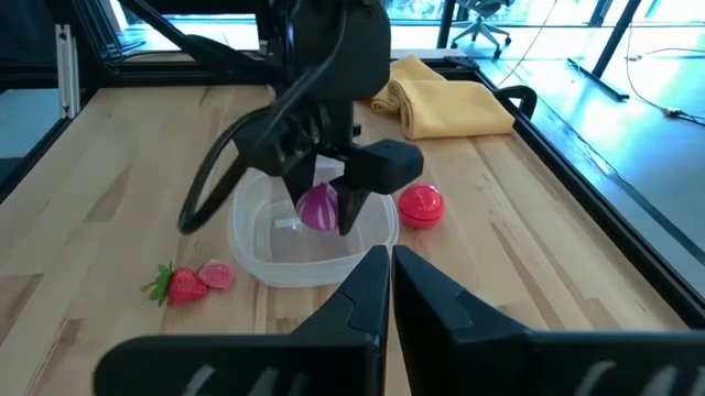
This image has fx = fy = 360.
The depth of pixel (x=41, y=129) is 54.7cm.
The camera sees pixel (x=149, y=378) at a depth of 3.7cm.
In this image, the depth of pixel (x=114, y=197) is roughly 44.1cm.
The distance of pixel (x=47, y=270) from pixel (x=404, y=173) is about 37.0cm.
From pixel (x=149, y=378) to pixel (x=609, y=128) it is 317.2cm.
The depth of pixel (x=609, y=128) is 256.6cm.
